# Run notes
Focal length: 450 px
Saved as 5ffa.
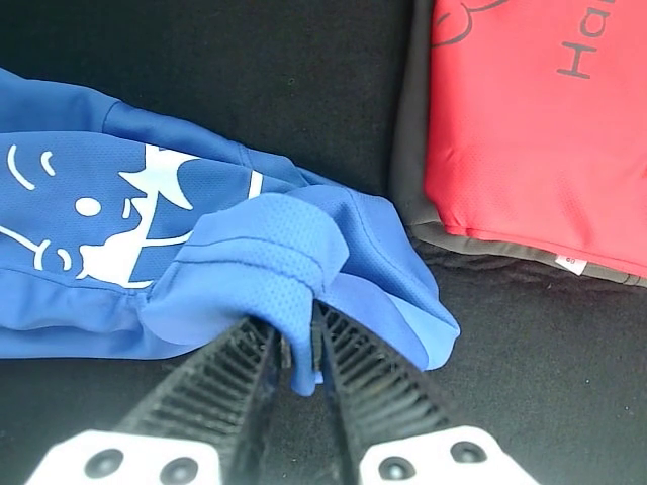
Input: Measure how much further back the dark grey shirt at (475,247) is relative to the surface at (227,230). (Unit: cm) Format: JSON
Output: {"value_cm": 10.2}
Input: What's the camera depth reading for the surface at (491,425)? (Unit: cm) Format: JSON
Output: {"value_cm": 26.8}
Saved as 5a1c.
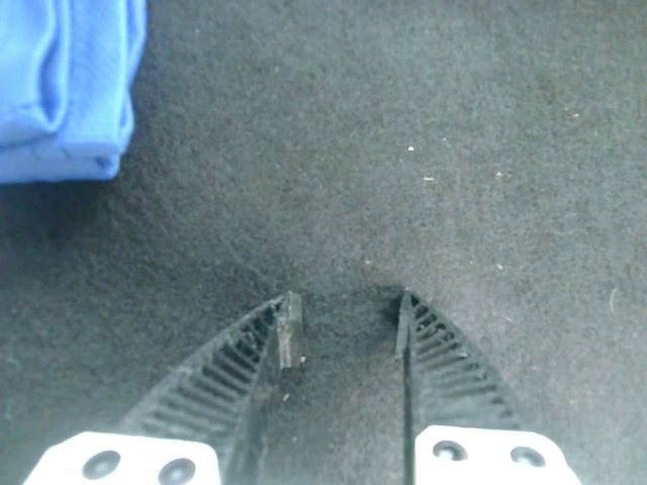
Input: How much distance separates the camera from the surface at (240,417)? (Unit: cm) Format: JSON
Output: {"value_cm": 8.9}
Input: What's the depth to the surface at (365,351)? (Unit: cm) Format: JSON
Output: {"value_cm": 12.6}
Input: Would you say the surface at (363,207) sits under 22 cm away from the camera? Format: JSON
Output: {"value": true}
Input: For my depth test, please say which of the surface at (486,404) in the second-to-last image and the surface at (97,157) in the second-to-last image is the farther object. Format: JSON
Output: {"value": "surface at (486,404) in the second-to-last image"}
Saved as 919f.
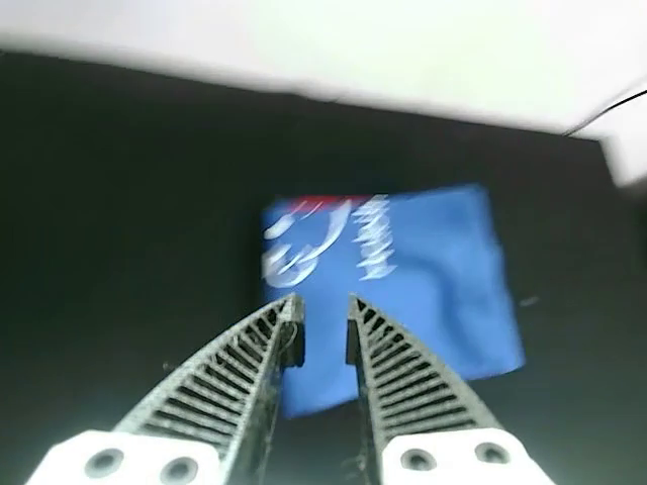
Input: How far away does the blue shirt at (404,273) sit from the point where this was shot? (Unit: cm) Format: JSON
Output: {"value_cm": 36.5}
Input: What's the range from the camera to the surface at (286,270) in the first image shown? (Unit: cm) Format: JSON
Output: {"value_cm": 12.8}
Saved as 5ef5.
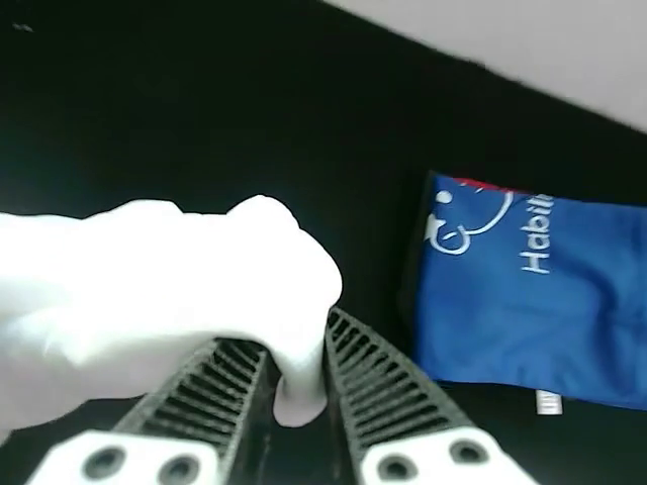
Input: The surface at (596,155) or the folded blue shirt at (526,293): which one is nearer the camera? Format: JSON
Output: {"value": "folded blue shirt at (526,293)"}
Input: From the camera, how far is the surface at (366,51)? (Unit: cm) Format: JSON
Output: {"value_cm": 44.2}
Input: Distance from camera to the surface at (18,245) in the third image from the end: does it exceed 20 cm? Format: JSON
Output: {"value": false}
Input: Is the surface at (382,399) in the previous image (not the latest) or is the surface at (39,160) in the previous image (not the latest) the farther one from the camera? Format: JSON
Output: {"value": "surface at (39,160) in the previous image (not the latest)"}
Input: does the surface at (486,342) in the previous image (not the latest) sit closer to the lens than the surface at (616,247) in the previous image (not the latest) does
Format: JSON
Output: {"value": true}
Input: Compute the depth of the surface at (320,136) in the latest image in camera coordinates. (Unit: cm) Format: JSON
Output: {"value_cm": 40.6}
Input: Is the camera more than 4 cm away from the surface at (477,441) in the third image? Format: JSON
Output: {"value": true}
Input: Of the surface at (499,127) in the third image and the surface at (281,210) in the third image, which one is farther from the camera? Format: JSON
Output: {"value": "surface at (499,127) in the third image"}
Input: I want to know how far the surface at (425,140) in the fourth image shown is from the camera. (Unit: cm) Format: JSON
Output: {"value_cm": 42.4}
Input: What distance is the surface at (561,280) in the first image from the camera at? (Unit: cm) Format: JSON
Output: {"value_cm": 26.3}
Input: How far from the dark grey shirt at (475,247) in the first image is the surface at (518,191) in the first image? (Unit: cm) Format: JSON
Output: {"value_cm": 4.5}
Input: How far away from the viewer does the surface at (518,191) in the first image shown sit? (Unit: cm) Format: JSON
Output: {"value_cm": 20.4}
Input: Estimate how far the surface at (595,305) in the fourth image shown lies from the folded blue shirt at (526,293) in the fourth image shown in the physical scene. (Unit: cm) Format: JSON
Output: {"value_cm": 5.4}
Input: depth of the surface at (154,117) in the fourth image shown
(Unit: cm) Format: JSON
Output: {"value_cm": 38.3}
